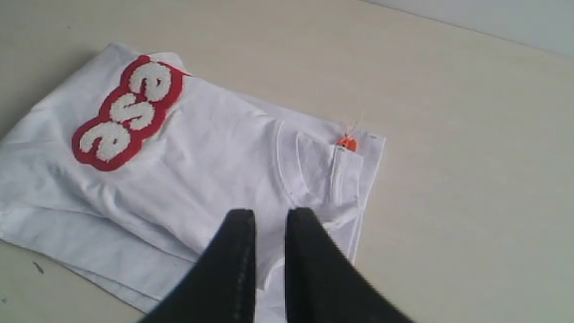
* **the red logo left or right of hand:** left
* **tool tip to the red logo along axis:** 13.5 inches
